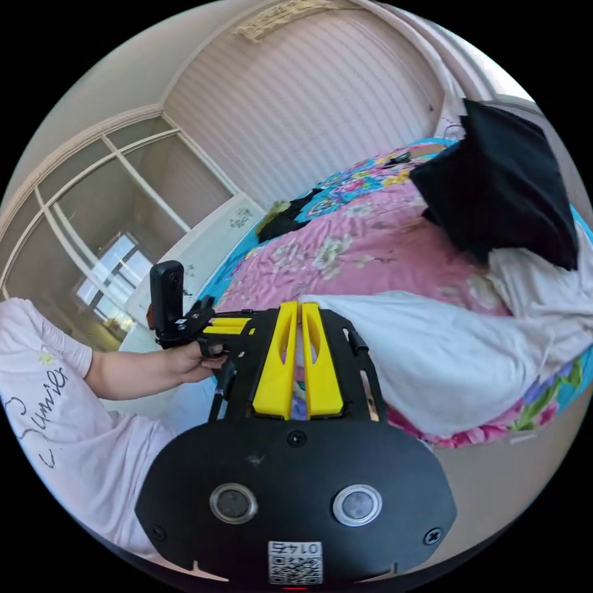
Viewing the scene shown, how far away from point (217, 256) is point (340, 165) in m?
1.854

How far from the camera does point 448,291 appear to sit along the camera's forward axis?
28.8 centimetres

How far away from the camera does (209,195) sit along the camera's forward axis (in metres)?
2.263

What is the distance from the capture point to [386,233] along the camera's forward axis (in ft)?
1.739

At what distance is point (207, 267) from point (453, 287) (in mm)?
1989

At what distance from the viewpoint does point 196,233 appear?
1.699 metres

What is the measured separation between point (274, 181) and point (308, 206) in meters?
1.142

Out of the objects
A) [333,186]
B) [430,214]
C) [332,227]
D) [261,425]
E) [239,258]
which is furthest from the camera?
[239,258]

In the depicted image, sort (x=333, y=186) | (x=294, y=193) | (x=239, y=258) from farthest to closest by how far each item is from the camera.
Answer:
(x=294, y=193), (x=239, y=258), (x=333, y=186)

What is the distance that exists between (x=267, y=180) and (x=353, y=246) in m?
2.223

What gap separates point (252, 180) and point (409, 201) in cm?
236.6

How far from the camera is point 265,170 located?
198.9 centimetres

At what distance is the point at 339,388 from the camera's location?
0.064m

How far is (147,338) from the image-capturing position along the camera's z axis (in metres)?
1.268

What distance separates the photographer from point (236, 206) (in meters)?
2.139

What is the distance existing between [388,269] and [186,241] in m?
1.957

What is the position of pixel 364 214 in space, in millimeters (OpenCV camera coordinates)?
(306, -402, 701)

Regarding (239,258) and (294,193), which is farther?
(294,193)

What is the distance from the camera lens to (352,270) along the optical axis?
0.514 m

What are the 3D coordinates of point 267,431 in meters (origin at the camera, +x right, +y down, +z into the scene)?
(-0.010, 0.041, 0.045)

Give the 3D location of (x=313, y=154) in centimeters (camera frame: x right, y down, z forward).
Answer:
(20.1, -182.1, 169.0)

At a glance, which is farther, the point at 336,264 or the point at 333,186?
the point at 333,186

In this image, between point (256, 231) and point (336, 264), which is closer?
point (336, 264)
